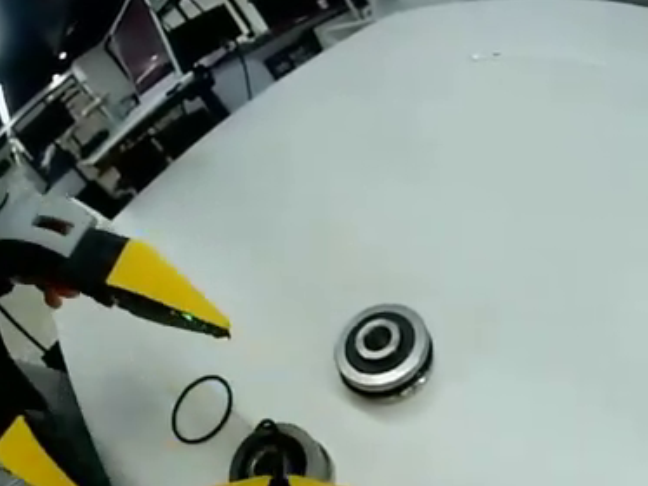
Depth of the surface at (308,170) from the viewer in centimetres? 34.2 centimetres.
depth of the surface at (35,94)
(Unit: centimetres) 376.9 centimetres.
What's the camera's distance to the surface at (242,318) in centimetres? 22.6 centimetres.
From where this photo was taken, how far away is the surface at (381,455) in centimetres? 13.0 centimetres.
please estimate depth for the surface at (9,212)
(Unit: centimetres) 11.8 centimetres.
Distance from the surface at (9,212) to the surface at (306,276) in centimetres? 17.4 centimetres.
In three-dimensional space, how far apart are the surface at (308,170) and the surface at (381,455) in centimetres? 26.4 centimetres.
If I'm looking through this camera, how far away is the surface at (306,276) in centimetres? 23.1 centimetres.
